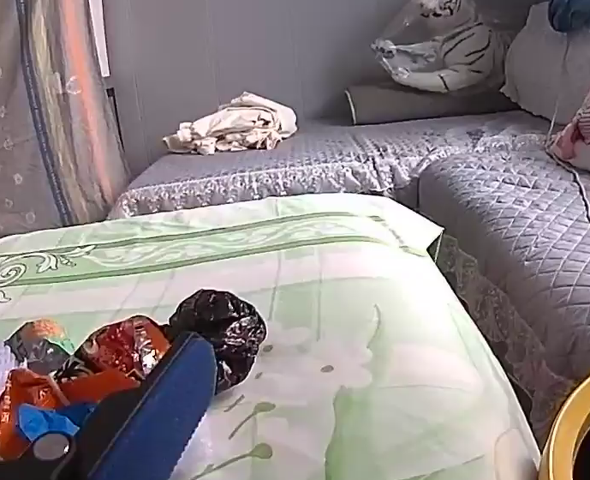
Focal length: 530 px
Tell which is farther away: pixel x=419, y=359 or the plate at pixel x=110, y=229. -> I can't see the plate here.
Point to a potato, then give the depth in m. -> There isn't a potato in this view.
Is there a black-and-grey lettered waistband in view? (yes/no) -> No.
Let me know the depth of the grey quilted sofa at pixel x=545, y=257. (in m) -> The depth of the grey quilted sofa at pixel x=545, y=257 is 0.762m.
